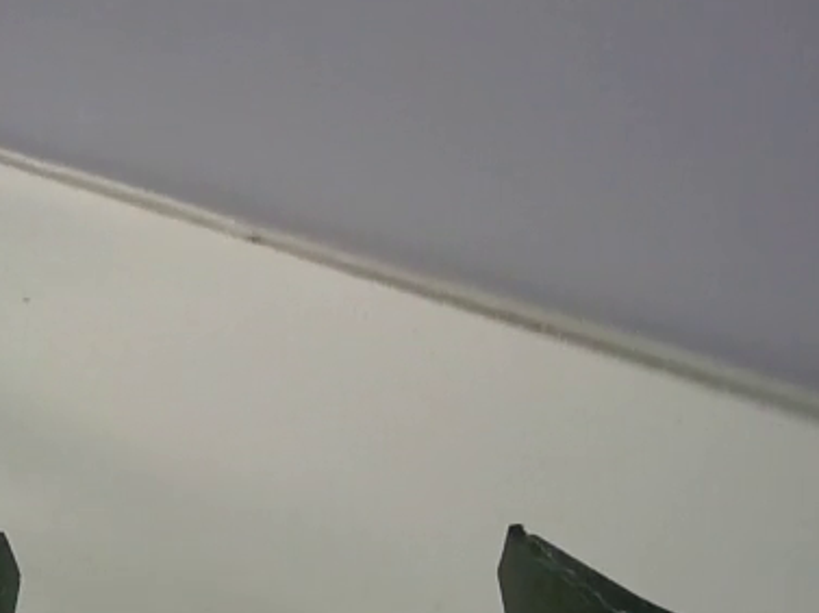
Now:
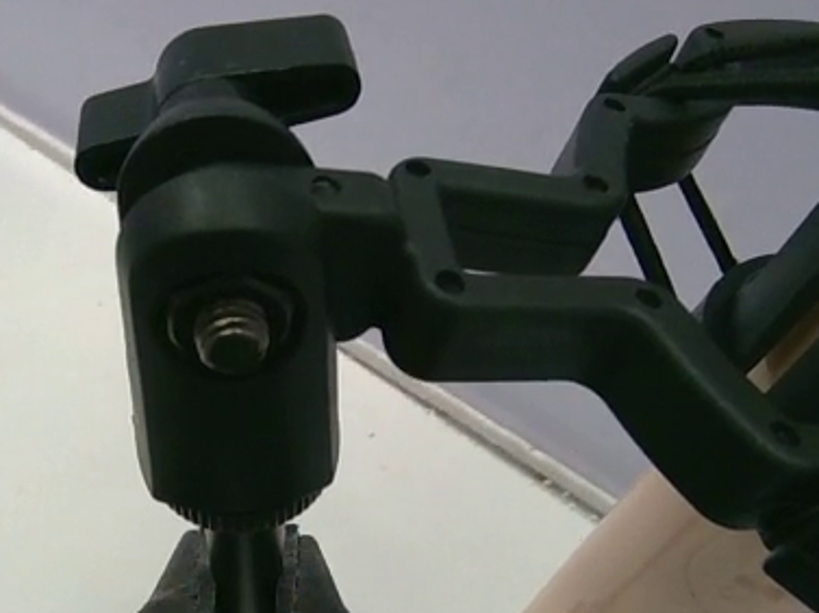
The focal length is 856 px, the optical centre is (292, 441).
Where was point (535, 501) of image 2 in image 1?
[540, 344]
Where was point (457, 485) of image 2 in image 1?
[485, 350]
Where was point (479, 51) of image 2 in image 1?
[437, 50]
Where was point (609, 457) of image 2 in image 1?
[582, 299]
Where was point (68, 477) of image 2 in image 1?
[222, 424]
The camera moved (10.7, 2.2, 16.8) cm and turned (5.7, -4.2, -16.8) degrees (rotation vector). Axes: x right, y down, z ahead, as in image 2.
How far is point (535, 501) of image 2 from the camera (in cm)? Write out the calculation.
Match in image 1: (540, 344)
Lens distortion: small
Without the rotation = (540, 344) rotated by (-5.7, 4.2, 16.8) degrees = (614, 514)
Shift in x = 614 - 535 = 79 px
Pixels from centre = 614 - 292 = 322 px
Depth = (focal length * move right - pixels from centre * move ahead) / shift = (856 * 10.7 - 322 * 16.8) / 79 = (9159.2 - 5409.6) / 79 = 3749.6 / 79 = 47.5 cm
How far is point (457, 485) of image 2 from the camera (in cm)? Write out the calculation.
Match in image 1: (485, 350)
Lens distortion: small
Without the rotation = (485, 350) rotated by (-5.7, 4.2, 16.8) degrees = (557, 503)
Shift in x = 557 - 457 = 100 px
Pixels from centre = 557 - 292 = 265 px
Depth = (focal length * move right - pixels from centre * move ahead) / shift = (856 * 10.7 - 265 * 16.8) / 100 = (9159.2 - 4452) / 100 = 4707.2 / 100 = 47.1 cm
